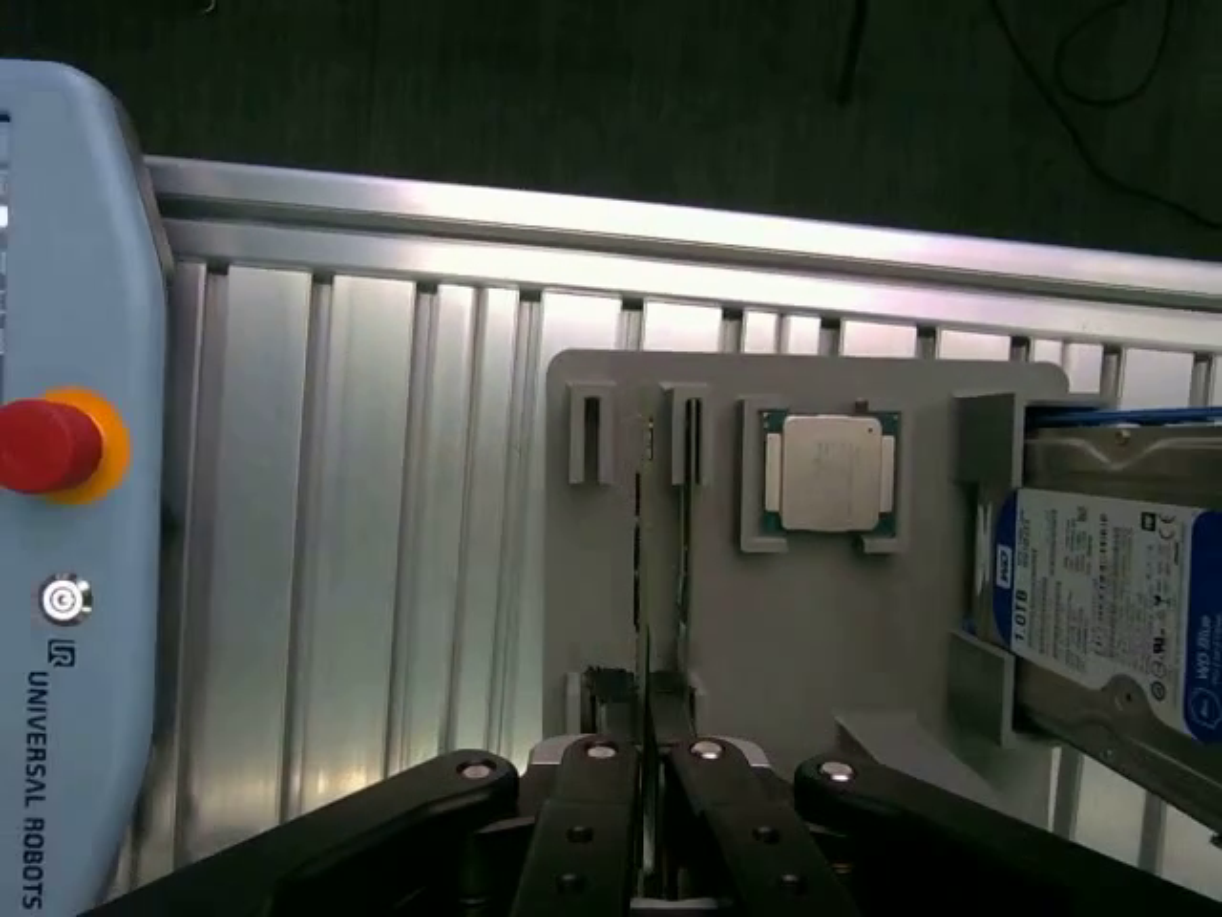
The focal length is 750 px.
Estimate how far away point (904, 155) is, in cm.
116.5
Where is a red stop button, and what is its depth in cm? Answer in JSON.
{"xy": [48, 438], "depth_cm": 22.1}
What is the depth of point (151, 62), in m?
1.08
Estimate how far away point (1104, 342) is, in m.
0.31
